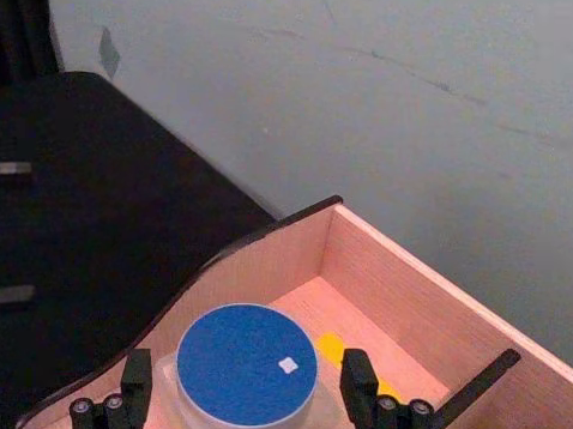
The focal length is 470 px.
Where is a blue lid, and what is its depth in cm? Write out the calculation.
Position in the image: (231, 351)
Endpoints: (176, 364), (317, 364)
Size in the image = 317 - 176 = 141 px
Actual size ≈ 5.1 cm
Depth = focal length · actual size / size in the image = 470 · 5.1 / 141 = 17.0 cm
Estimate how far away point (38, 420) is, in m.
0.206
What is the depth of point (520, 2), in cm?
22.5
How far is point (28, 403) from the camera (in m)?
0.308
